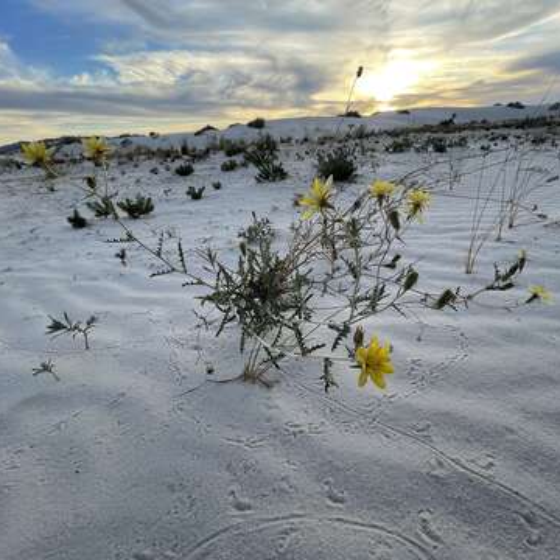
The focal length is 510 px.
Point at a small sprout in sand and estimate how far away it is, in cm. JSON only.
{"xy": [70, 327], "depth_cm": 71.2}
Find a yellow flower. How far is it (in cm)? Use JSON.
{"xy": [374, 363], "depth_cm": 48.5}
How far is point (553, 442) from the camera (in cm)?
49.0
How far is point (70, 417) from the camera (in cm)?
55.9
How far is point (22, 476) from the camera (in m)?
0.492
